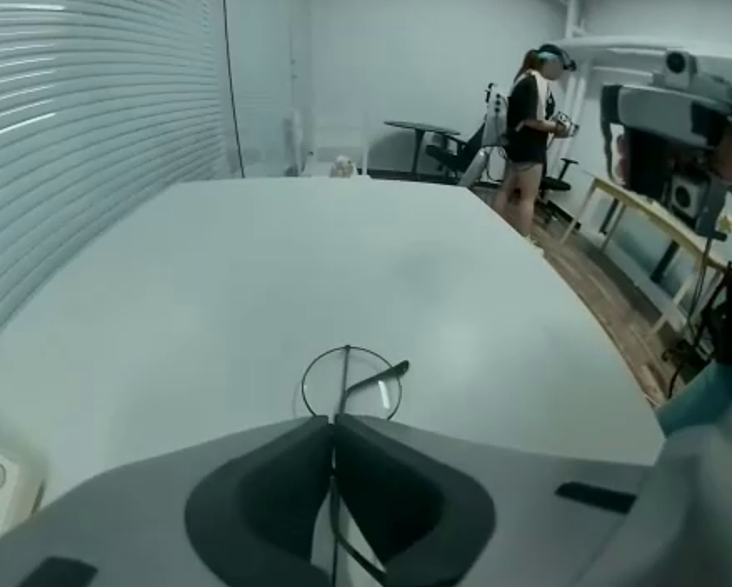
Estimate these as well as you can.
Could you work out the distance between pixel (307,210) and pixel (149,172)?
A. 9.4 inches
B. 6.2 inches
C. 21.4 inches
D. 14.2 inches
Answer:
D
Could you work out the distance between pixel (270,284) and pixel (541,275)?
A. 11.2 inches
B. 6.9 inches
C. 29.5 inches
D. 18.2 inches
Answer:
A
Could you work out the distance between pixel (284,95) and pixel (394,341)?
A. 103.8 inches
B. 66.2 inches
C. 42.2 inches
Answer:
B
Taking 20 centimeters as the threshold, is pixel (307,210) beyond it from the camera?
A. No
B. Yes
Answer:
B
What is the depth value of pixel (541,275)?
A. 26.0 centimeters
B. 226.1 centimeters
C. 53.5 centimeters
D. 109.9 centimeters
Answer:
A
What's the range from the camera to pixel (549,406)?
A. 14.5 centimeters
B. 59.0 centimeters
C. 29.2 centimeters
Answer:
A
